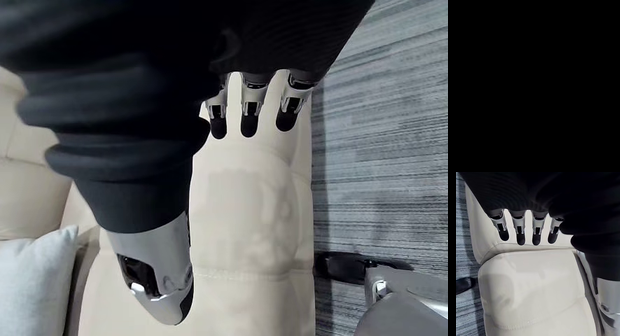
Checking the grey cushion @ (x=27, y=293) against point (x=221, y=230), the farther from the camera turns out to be the grey cushion @ (x=27, y=293).
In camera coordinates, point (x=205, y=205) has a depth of 29.4 cm.
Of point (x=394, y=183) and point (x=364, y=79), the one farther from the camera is point (x=364, y=79).
